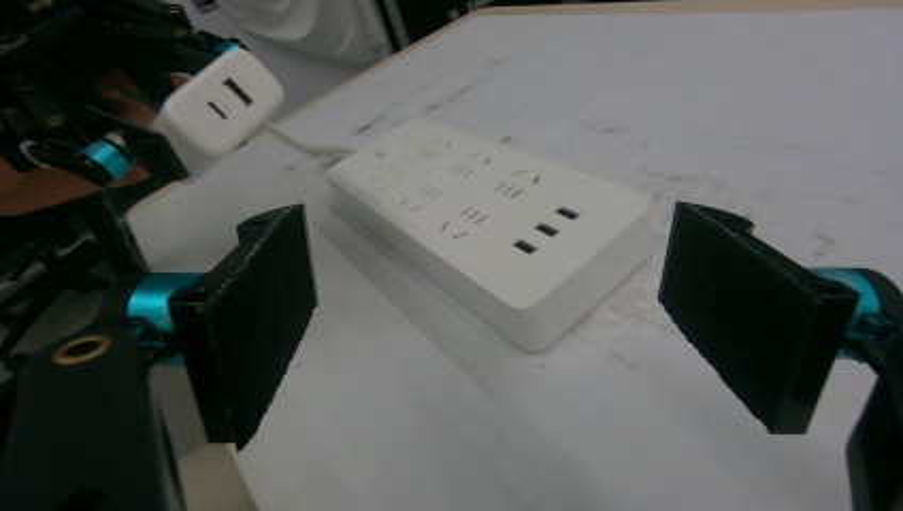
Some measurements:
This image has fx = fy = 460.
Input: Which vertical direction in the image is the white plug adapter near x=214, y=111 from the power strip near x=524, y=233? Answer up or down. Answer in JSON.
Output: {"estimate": "up"}
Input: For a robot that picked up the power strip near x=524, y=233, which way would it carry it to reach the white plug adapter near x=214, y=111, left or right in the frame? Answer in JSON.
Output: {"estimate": "left"}
